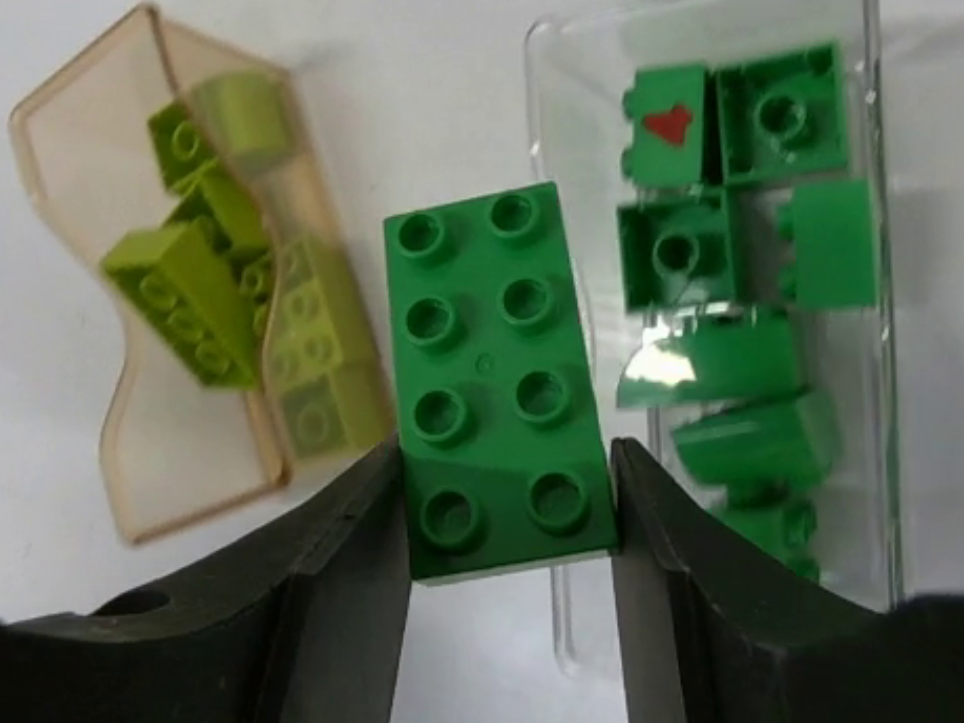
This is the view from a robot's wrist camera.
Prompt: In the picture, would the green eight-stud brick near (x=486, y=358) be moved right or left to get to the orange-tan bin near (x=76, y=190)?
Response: Left.

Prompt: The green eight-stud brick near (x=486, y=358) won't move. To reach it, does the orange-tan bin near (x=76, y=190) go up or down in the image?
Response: Down.

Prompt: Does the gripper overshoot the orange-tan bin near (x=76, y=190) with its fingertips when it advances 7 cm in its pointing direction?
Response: No.

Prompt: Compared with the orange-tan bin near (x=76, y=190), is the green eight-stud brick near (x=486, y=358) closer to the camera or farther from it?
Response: Closer.

